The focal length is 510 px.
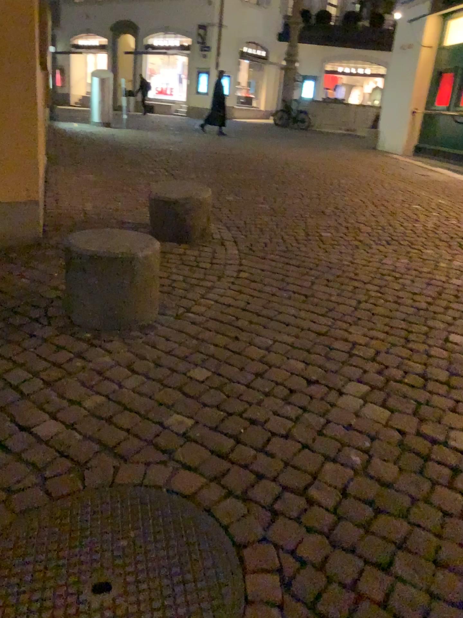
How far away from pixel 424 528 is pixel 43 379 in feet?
5.33

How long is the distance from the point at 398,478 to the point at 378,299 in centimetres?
164

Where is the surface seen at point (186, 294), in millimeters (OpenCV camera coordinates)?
(-281, -48, 3191)

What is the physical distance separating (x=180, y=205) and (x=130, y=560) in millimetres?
2945

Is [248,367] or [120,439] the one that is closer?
[120,439]

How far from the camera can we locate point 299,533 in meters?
1.51

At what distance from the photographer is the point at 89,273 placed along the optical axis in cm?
257

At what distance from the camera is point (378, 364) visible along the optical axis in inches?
96.7

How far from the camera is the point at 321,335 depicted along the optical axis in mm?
2730

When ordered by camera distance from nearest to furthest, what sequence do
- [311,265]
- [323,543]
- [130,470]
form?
[323,543], [130,470], [311,265]

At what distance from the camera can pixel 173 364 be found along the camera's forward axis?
241 centimetres

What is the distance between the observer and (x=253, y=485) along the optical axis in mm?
1688

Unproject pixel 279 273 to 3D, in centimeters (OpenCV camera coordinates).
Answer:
(35, -21, 362)

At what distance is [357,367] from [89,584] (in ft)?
5.01

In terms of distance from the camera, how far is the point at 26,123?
3357mm

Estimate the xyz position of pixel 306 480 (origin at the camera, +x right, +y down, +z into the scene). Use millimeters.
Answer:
(254, 598, 1716)

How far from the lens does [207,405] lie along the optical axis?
2.11 metres

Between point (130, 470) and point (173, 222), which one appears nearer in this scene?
point (130, 470)

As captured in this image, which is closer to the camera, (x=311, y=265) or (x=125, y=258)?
(x=125, y=258)

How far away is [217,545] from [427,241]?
12.1ft

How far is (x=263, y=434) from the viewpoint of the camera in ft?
6.36

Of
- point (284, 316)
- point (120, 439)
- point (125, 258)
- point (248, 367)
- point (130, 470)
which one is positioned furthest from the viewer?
point (284, 316)

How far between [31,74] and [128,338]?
1.89 meters
